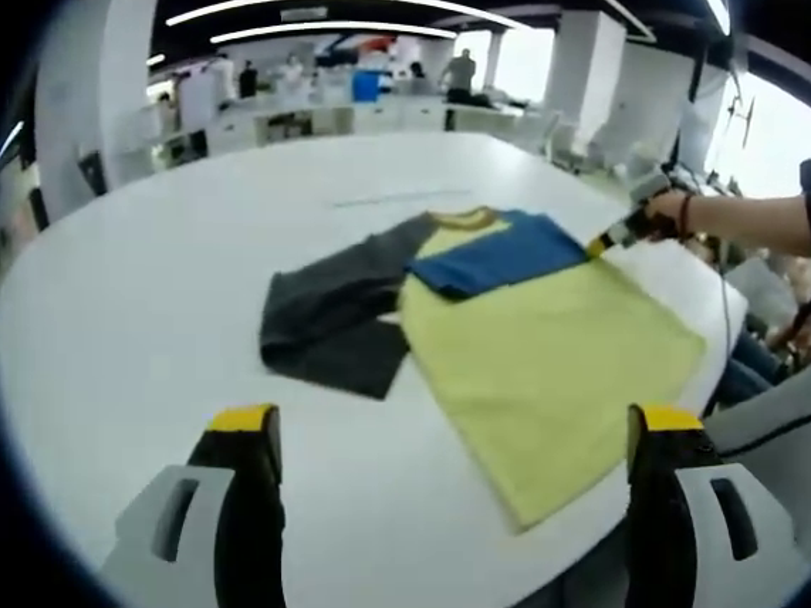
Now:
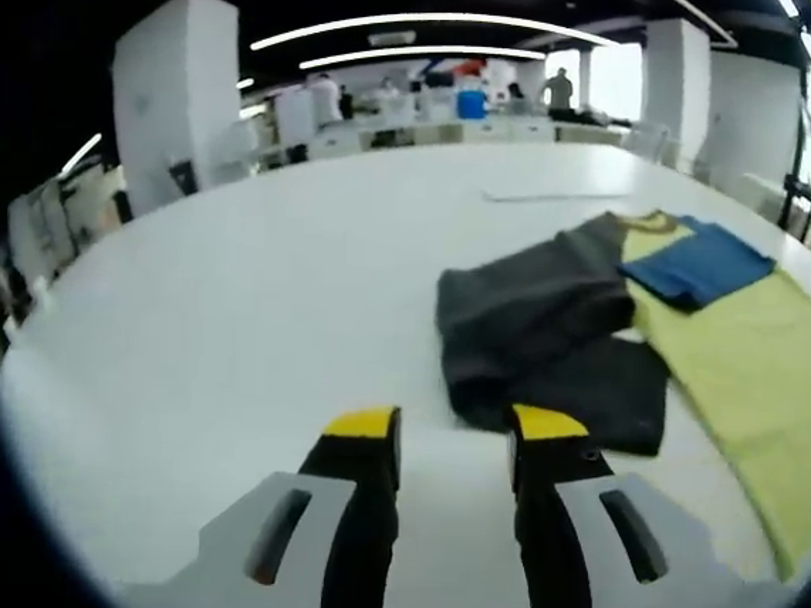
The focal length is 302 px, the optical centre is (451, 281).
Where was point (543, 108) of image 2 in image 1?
[444, 87]
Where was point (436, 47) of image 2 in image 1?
[347, 23]
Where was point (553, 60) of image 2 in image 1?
[463, 39]
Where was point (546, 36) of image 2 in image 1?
[459, 16]
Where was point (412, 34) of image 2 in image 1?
[324, 10]
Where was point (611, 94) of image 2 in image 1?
[516, 75]
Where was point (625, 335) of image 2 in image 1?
[386, 318]
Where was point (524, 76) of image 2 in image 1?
[431, 54]
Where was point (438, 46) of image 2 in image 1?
[348, 21]
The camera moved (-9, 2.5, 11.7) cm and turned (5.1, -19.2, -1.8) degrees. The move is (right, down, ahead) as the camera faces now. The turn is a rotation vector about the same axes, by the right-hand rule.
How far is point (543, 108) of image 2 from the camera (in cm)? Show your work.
Match in image 1: (444, 87)
Lens distortion: too large to triangulate
Estimated depth: about 382.6 cm
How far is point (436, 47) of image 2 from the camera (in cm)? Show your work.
Match in image 1: (347, 23)
Lens distortion: too large to triangulate
Estimated depth: about 514.1 cm
